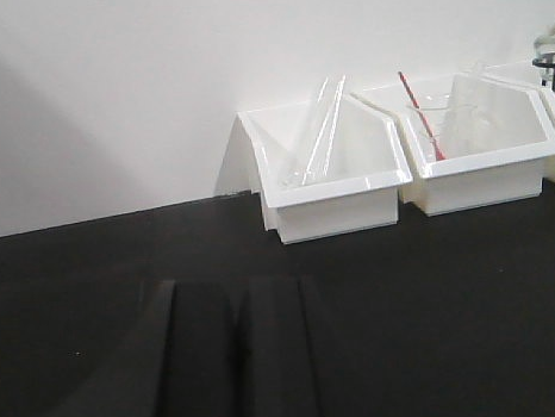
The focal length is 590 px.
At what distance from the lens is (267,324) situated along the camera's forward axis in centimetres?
9.7

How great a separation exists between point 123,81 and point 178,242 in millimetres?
238

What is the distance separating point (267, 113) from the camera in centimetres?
81.2

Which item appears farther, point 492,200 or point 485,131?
point 485,131

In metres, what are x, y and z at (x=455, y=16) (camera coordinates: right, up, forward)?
(0.244, 0.266, 0.819)

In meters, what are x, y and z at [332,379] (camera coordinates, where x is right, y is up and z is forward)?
(0.008, -0.024, 0.085)

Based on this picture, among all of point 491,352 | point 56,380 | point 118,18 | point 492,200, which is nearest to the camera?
point 491,352

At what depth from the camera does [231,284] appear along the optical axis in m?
0.58

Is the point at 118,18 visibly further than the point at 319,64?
No

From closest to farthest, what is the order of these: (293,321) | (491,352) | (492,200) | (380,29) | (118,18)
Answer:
(293,321) → (491,352) → (492,200) → (118,18) → (380,29)

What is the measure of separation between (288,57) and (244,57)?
0.06 metres

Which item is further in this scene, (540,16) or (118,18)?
(540,16)

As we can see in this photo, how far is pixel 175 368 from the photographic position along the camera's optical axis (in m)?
0.09

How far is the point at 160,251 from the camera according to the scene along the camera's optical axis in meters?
0.68

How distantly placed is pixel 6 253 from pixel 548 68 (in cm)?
70.5

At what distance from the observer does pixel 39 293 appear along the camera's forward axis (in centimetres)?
62.4

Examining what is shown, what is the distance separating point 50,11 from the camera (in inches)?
28.49

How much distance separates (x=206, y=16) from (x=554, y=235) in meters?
0.48

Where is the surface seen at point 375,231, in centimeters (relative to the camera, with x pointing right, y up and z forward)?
(10.7, -2.5, 65.5)

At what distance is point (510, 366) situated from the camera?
42.4cm

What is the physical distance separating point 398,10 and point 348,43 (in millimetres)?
80

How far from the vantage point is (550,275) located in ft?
1.73

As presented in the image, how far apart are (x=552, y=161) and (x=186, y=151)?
1.494ft
